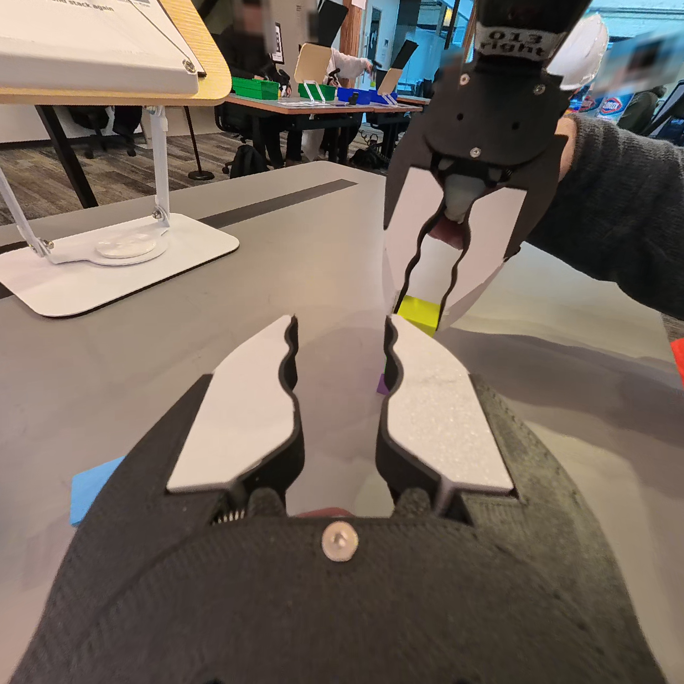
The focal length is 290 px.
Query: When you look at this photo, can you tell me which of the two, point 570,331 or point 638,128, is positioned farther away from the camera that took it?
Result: point 638,128
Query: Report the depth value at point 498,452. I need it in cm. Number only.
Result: 6.8
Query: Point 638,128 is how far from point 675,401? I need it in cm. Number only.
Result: 226.7
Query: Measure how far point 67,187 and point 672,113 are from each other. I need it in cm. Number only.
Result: 400.9
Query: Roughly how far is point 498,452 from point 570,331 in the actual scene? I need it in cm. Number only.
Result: 34.0
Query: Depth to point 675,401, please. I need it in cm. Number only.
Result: 26.1
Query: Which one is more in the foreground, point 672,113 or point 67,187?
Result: point 672,113
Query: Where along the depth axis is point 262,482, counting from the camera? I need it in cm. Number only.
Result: 6.7
